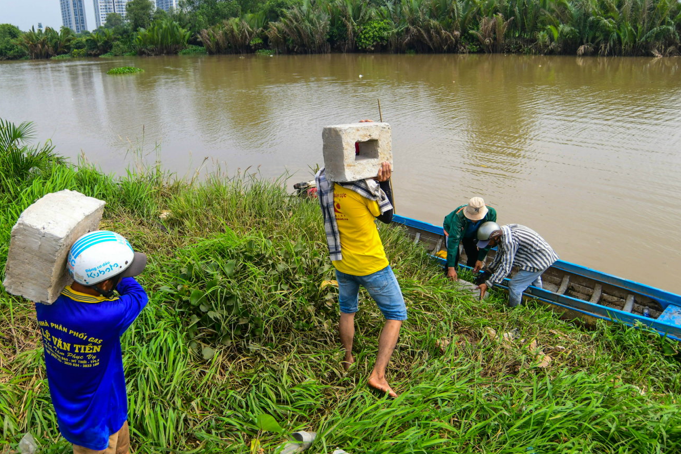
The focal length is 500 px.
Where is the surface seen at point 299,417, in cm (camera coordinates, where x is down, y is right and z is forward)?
(104, -23, 280)

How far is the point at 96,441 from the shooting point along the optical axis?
1977 millimetres

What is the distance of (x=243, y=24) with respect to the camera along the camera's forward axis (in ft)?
109

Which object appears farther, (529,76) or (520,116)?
(529,76)

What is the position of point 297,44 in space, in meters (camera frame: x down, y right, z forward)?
(-11.99, -2.90, 32.52)

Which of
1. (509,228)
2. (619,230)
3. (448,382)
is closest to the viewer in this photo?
(448,382)

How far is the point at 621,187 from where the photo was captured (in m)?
8.12

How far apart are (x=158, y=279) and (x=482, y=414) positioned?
7.39ft

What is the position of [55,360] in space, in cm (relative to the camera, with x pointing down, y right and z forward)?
(52, -112, 192)

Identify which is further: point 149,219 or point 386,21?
point 386,21

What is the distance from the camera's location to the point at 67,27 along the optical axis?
4189 cm

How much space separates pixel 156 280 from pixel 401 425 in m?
1.92

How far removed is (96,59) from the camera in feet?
126

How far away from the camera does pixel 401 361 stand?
3.36 m

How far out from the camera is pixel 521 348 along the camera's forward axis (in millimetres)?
3628

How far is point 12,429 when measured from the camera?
2.41 meters

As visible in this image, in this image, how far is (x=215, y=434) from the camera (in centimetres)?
257

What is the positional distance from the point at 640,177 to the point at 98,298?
28.9ft

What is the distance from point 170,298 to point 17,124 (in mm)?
13032

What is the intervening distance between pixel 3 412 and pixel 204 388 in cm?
103

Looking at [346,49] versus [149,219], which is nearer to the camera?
[149,219]

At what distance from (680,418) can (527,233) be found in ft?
6.34

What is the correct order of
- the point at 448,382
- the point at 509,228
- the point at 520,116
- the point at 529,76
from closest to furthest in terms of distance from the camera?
the point at 448,382
the point at 509,228
the point at 520,116
the point at 529,76
